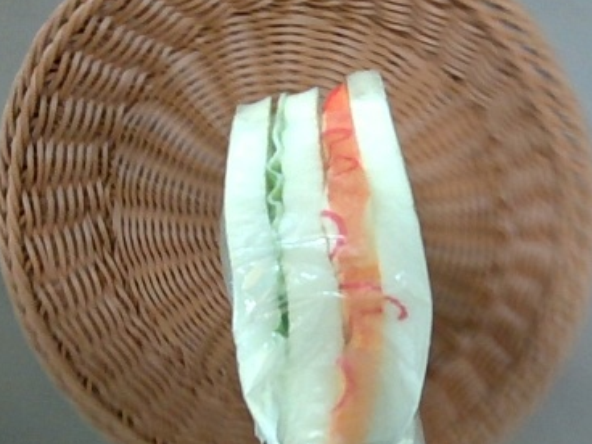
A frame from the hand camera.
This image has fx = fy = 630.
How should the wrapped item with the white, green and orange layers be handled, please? Please hold it gently, as it looks soft and could be squashed.
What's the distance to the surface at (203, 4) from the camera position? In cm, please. 32.3 cm.
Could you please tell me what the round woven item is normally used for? Holding or carrying things
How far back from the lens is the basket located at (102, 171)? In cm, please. 36.0 cm.
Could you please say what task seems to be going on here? It seems that a wrapped sandwich-like item is being placed into or picked up from a woven basket.
